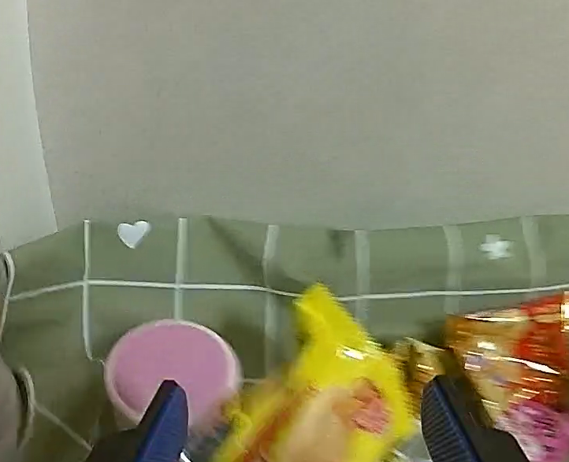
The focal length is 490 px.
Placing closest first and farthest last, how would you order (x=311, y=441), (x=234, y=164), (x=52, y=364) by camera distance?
1. (x=311, y=441)
2. (x=52, y=364)
3. (x=234, y=164)

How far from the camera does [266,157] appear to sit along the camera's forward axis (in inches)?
9.12

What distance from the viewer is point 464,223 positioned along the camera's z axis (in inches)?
9.56

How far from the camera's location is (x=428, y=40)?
0.200m

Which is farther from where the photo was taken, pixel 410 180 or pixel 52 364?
pixel 410 180

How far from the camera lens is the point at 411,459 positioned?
0.604ft

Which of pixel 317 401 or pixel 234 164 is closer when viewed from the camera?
pixel 317 401

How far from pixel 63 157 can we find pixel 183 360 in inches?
5.01

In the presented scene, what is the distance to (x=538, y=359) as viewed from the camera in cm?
22.4

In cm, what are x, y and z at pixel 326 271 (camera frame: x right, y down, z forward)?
(2.1, 2.0, 24.0)

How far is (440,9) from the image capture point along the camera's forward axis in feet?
0.627

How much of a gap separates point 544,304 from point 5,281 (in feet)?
0.874

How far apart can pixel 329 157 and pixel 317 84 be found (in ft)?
0.122

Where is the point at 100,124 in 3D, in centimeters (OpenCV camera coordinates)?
(-8.8, -5.2, 21.8)

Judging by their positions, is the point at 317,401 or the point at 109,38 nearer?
the point at 317,401

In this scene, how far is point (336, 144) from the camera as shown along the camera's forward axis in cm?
22.9

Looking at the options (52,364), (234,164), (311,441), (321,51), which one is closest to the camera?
(311,441)

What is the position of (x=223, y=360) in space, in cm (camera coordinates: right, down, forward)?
(-2.2, 4.6, 16.8)

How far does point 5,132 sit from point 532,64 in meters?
0.245

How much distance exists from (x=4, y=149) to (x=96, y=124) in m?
0.047

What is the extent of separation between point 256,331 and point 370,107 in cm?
12.5

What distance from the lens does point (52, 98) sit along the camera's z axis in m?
0.207

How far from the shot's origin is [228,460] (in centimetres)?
13.4
